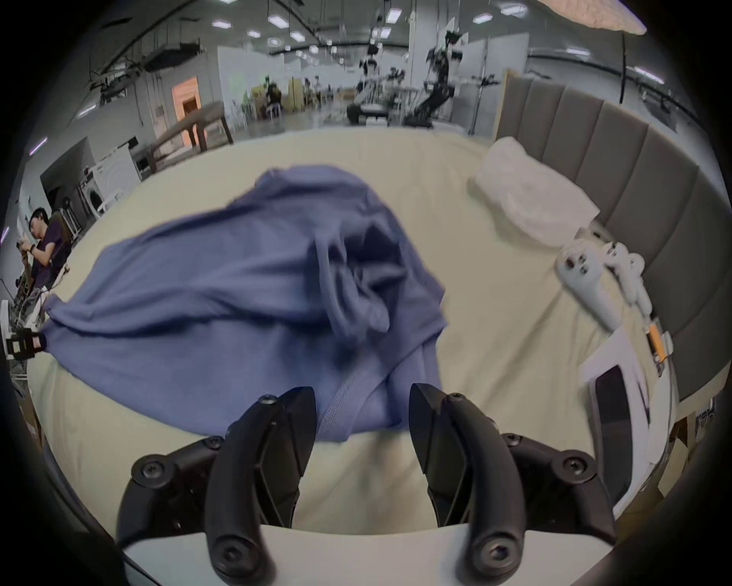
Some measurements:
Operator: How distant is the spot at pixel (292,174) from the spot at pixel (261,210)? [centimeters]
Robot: 6.7 centimeters
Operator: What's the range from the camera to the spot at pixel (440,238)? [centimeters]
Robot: 24.0 centimeters
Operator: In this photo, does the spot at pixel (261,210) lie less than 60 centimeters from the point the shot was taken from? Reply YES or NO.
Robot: YES
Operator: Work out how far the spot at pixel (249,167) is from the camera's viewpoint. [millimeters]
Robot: 411 millimeters
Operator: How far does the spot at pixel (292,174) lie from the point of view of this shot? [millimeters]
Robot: 264 millimeters
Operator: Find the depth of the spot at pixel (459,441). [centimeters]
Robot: 7.0 centimeters
